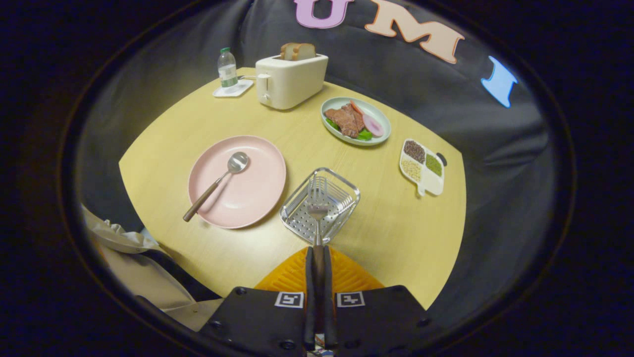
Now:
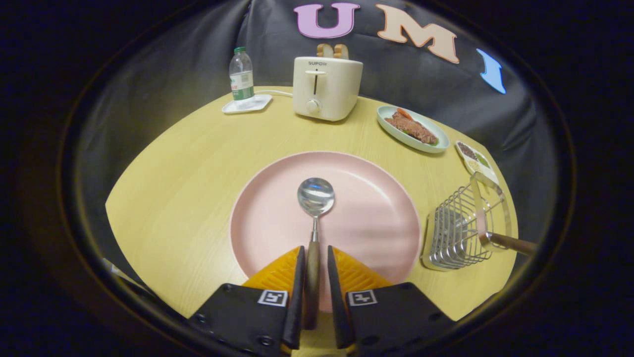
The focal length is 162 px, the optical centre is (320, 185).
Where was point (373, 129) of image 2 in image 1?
[314, 117]
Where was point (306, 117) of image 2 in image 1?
[264, 105]
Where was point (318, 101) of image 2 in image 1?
[269, 95]
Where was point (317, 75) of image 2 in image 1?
[266, 77]
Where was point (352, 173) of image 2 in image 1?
[265, 153]
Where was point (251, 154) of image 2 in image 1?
[217, 133]
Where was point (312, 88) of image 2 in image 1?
[265, 85]
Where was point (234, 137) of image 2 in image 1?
[213, 119]
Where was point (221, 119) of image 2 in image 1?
[211, 101]
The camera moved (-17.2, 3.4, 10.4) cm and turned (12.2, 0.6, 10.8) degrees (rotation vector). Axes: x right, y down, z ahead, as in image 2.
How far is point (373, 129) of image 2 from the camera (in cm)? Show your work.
In image 1: (314, 117)
Lens distortion: too large to triangulate
Depth by eye ≈ 33.5 cm
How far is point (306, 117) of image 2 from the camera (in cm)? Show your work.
In image 1: (264, 105)
Lens distortion: too large to triangulate
Depth by eye ≈ 34.8 cm
